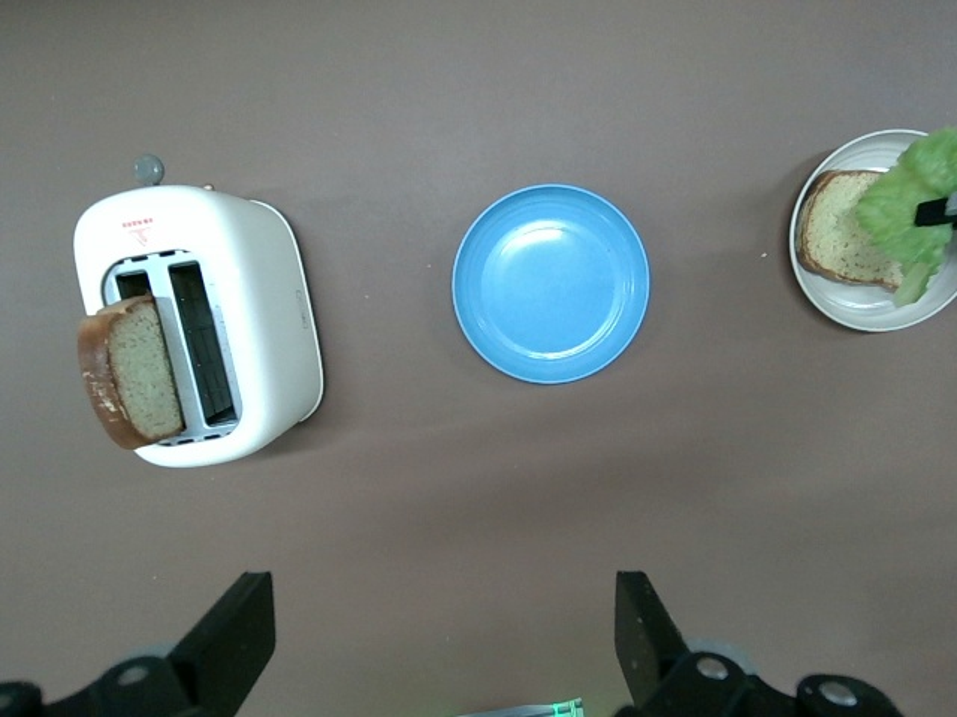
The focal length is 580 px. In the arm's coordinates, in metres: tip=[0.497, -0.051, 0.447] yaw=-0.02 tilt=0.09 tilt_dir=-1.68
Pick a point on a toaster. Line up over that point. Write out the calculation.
Toaster: pixel (214, 254)
Spot straight below the gripper: (476, 349)
Offset right in the picture ≈ -0.195 m
Offset up in the picture ≈ 0.099 m
Picture right, in the arm's axes = (cos(yaw), sin(yaw)) = (cos(-0.02), sin(-0.02)) = (1.000, -0.020)
Picture up, in the arm's axes = (-sin(yaw), cos(yaw)) = (0.020, 1.000)
Move = offset right · picture right + offset up · picture up = -0.195 · (1.000, -0.020) + 0.099 · (0.020, 1.000) = (-0.193, 0.103) m
New position = tip + move = (0.497, -0.051) + (-0.193, 0.103) = (0.304, 0.052) m
Length of the move = √((-0.193)² + 0.103²) = 0.219 m
Lined up to begin with (within 0.02 m)? 0.219 ≥ 0.02, so no
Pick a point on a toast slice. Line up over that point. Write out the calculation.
Toast slice: pixel (121, 344)
Spot straight below the gripper: (476, 349)
Offset right in the picture ≈ -0.243 m
Offset up in the picture ≈ 0.038 m
Picture right, in the arm's axes = (cos(yaw), sin(yaw)) = (cos(-0.02), sin(-0.02)) = (1.000, -0.020)
Picture up, in the arm's axes = (-sin(yaw), cos(yaw)) = (0.020, 1.000)
Move = offset right · picture right + offset up · picture up = -0.243 · (1.000, -0.020) + 0.038 · (0.020, 1.000) = (-0.242, 0.043) m
New position = tip + move = (0.497, -0.051) + (-0.242, 0.043) = (0.255, -0.008) m
Length of the move = √((-0.242)² + 0.043²) = 0.246 m
Lined up to begin with (within 0.02 m)? 0.246 ≥ 0.02, so no
